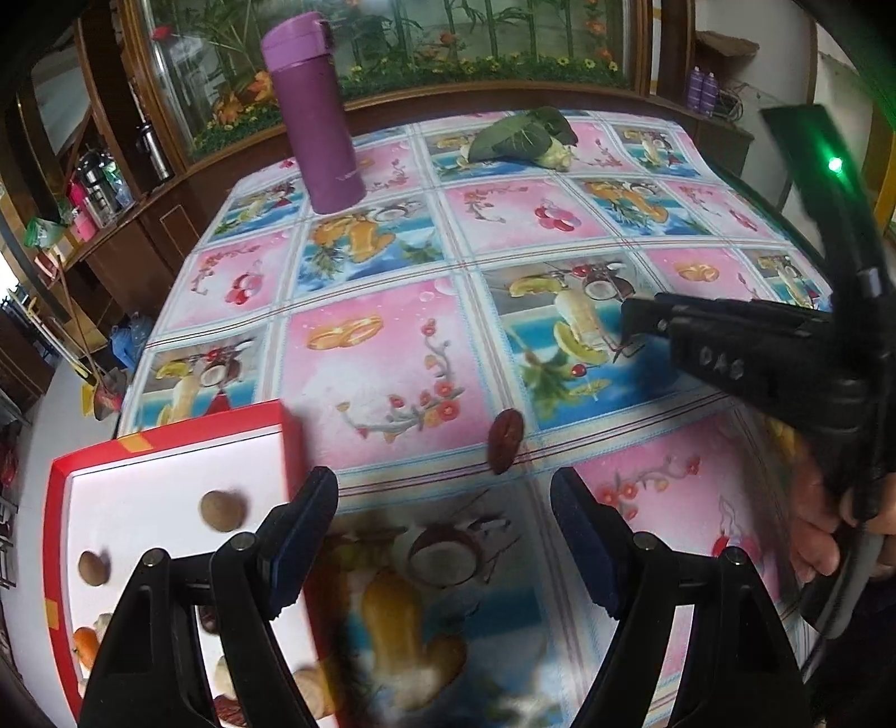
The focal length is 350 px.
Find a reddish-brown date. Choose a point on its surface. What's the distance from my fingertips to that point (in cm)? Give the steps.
Where the fingertips would meet: at (443, 469), depth: about 13.1 cm
Reddish-brown date: at (505, 439), depth: about 15.8 cm
Ahead = object depth - fingertip depth = 15.8 - 13.1 = 2.7 cm
Right of the fingertips: about 2.9 cm
Down from the fingertips: about -0.7 cm
Distance = sqrt(ahead^2 + right^2 + down^2) = sqrt(2.7^2 + 2.9^2 + (-0.7)^2) = 4.0 cm
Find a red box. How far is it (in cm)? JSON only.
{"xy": [168, 434], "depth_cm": 15.8}
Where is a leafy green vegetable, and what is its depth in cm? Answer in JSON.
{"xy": [524, 137], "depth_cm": 32.1}
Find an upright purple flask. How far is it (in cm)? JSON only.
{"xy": [314, 112], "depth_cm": 23.3}
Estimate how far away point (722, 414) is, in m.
0.16
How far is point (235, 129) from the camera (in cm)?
81.2
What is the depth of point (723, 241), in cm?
25.2
